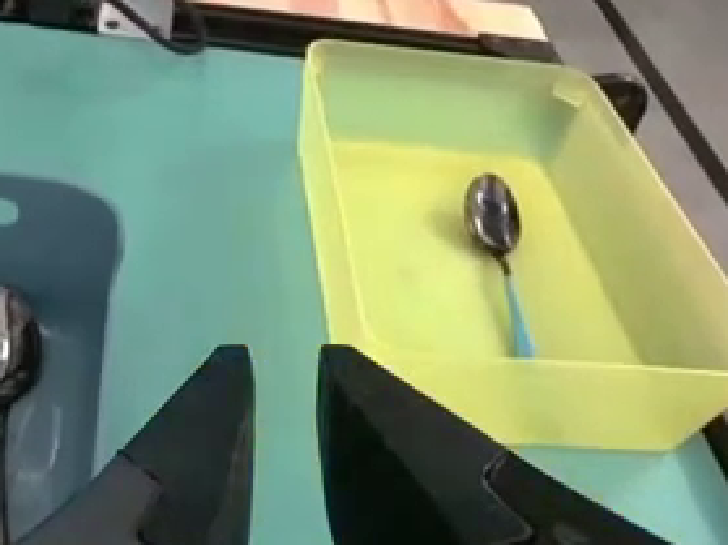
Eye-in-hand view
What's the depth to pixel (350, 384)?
9.4cm

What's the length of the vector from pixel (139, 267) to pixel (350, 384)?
36.1cm

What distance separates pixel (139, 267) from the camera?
43.5cm

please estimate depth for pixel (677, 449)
43.6cm

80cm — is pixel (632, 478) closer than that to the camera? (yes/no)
Yes

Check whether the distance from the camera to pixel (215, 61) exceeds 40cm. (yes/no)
Yes

